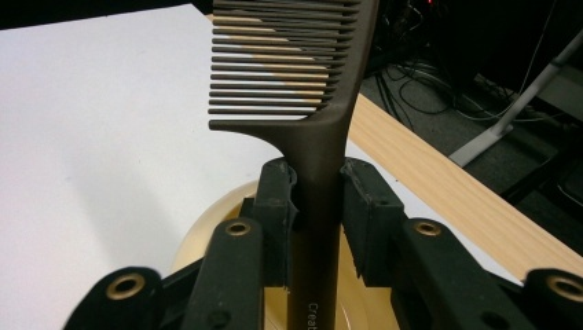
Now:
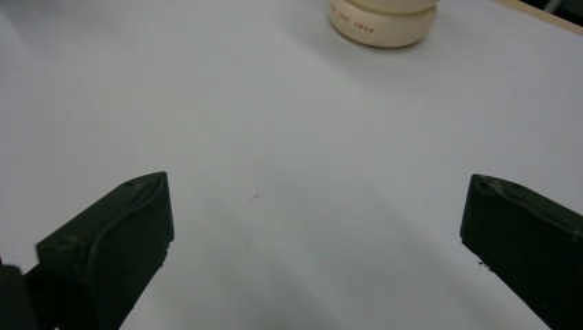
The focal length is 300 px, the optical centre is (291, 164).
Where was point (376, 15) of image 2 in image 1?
out of view
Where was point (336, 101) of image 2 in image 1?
out of view
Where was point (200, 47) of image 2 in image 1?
out of view
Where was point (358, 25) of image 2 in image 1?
out of view
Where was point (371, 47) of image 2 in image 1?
out of view
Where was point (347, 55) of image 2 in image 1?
out of view
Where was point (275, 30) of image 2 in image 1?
out of view
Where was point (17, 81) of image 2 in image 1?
out of view
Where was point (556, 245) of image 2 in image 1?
on the gripper
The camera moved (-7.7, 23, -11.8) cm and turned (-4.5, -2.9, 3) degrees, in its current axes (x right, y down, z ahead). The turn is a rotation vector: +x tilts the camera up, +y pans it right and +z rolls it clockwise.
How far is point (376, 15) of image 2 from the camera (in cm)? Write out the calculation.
Same point in image 1: out of view, so can't triangulate
Depth: about 25.1 cm
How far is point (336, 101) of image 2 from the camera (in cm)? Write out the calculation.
Same point in image 1: out of view, so can't triangulate
Depth: about 23.2 cm
